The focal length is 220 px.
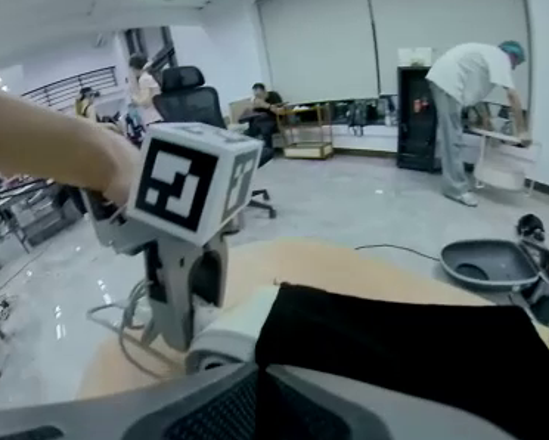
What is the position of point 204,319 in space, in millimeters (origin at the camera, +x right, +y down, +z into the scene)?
(-66, 92, 188)

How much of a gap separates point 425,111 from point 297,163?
160.1 centimetres

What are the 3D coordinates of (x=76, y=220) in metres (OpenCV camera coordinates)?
(-2.917, -0.100, 2.641)

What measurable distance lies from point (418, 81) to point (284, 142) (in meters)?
1.936

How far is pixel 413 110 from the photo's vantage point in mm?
2081

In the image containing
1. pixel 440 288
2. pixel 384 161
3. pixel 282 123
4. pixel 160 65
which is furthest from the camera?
pixel 160 65

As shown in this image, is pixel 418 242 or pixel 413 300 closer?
pixel 413 300

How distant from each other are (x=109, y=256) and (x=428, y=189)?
270.2cm

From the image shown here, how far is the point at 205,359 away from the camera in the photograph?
0.407 ft

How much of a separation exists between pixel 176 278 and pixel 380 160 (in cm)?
298.2

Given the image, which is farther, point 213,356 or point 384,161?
point 384,161

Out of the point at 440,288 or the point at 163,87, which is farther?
the point at 163,87

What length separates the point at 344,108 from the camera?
2999 mm

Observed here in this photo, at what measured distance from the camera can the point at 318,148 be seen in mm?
2923

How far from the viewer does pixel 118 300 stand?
1.059 meters

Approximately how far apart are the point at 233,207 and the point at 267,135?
10.860ft

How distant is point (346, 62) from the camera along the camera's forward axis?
8.836 ft

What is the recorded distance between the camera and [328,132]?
9.846 ft

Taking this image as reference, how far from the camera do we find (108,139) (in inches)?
6.11

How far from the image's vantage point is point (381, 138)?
2716mm

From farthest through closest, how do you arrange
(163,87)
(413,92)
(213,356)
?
(413,92) → (163,87) → (213,356)

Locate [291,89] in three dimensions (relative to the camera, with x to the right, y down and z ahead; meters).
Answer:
(0.271, -2.065, 3.354)

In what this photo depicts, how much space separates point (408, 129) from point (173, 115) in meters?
2.260
